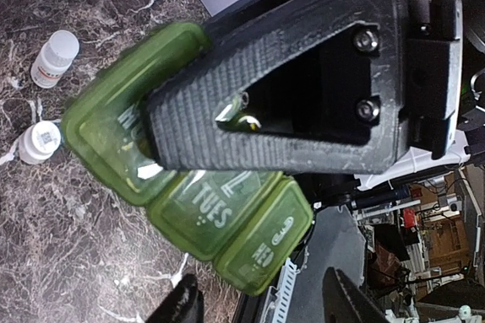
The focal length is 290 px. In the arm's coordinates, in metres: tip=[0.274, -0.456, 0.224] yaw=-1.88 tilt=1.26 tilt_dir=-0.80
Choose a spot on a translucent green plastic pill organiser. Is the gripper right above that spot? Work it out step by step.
Translucent green plastic pill organiser: at (242, 221)
Spot straight below the gripper: (262, 285)
Offset right in the picture ≈ -0.021 m
Offset up in the picture ≈ 0.019 m
Picture right, in the arm's axes = (cos(yaw), sin(yaw)) = (cos(-1.88), sin(-1.88)) = (-0.304, -0.953)
Picture up, in the arm's axes = (-sin(yaw), cos(yaw)) = (0.953, -0.304)
Move = offset right × picture right + offset up × picture up = -0.021 × (-0.304, -0.953) + 0.019 × (0.953, -0.304) = (0.024, 0.014) m
New position = tip + move = (0.274, -0.456) + (0.024, 0.014) = (0.298, -0.442) m
Distance to move = √(0.024² + 0.014²) = 0.028 m
Lined up (within 0.02 m)? 0.028 ≥ 0.02, so no
